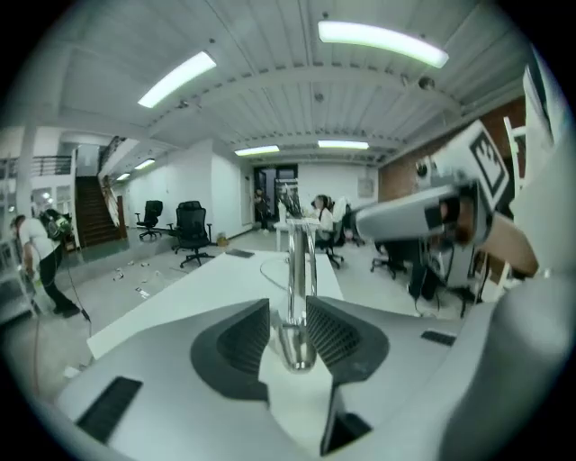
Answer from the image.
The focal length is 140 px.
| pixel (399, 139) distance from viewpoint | 263.6 cm |
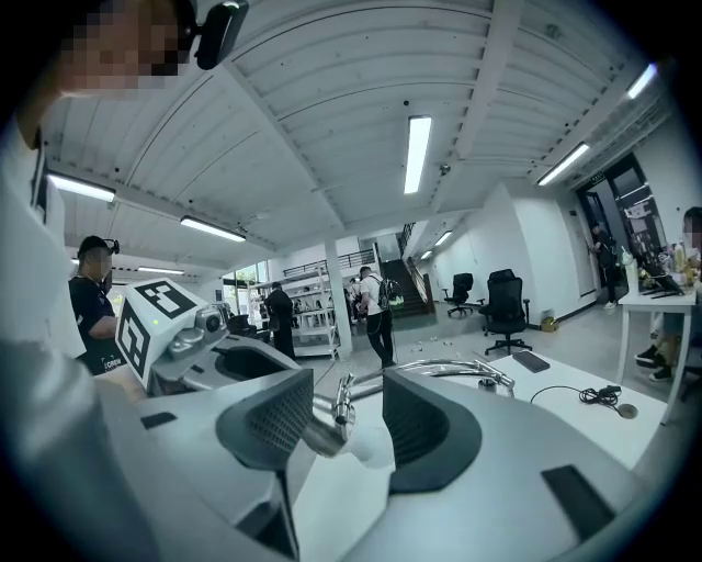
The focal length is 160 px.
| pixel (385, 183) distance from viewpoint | 241.7 cm |
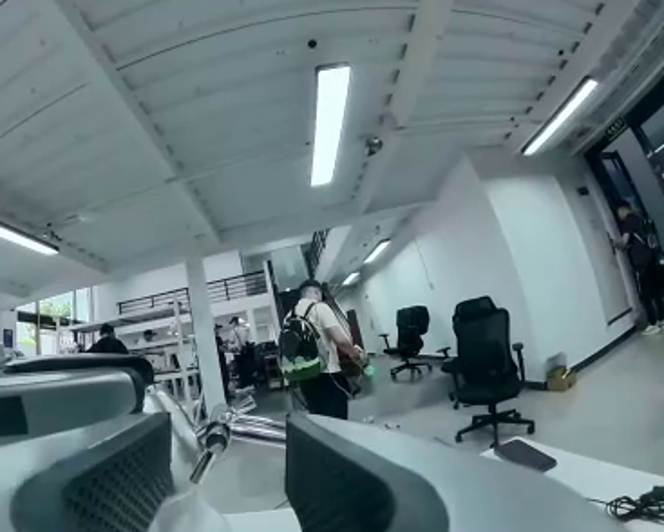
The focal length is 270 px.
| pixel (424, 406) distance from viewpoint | 334.6 cm |
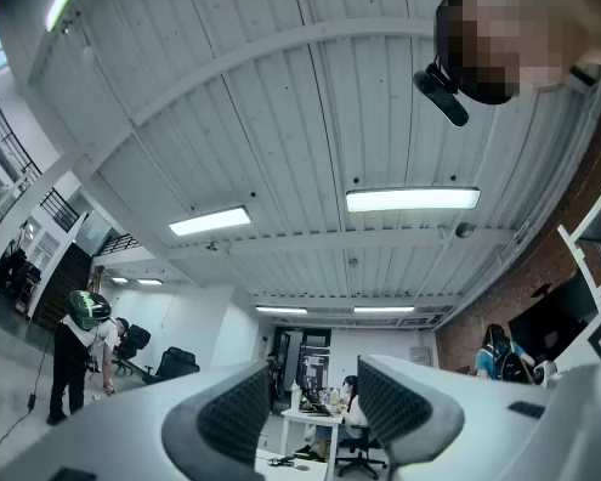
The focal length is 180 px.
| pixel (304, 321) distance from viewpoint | 473.8 cm |
